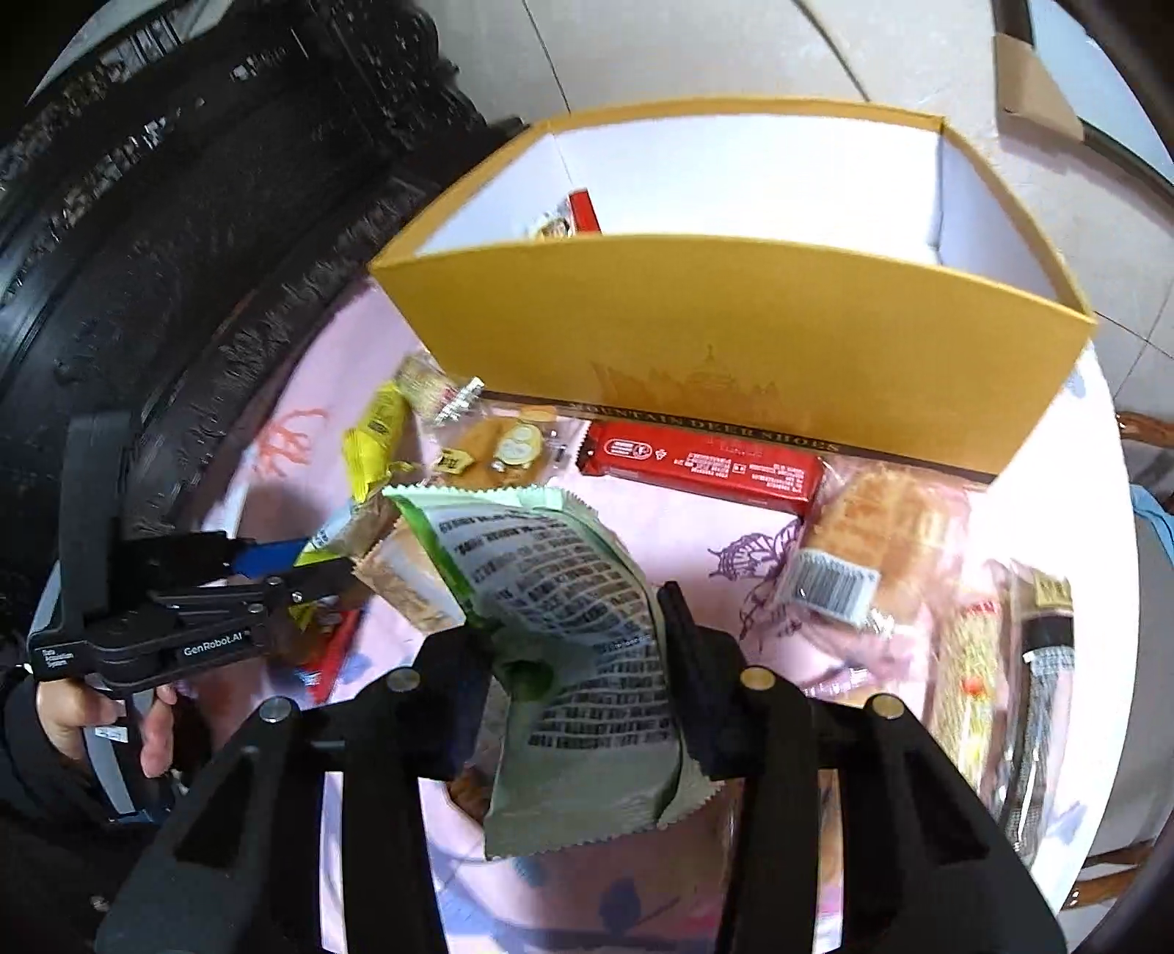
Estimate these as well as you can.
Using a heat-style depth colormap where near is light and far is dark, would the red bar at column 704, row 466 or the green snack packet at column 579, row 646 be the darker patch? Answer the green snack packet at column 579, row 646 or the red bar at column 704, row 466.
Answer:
the red bar
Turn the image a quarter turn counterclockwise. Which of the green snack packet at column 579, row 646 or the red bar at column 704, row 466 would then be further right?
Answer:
the green snack packet
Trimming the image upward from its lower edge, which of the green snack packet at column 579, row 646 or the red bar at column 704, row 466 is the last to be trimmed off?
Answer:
the red bar
